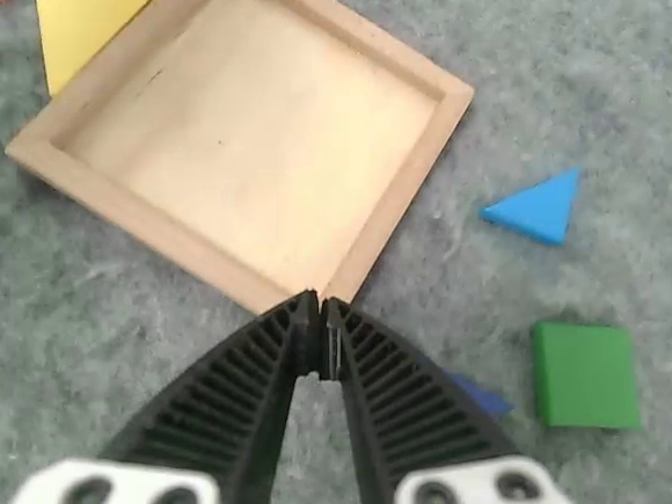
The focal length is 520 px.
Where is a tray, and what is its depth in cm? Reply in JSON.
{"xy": [454, 97], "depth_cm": 21.1}
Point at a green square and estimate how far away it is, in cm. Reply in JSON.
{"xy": [584, 373], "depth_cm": 18.4}
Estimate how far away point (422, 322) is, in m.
0.186
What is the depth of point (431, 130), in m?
0.205
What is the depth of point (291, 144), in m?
0.196
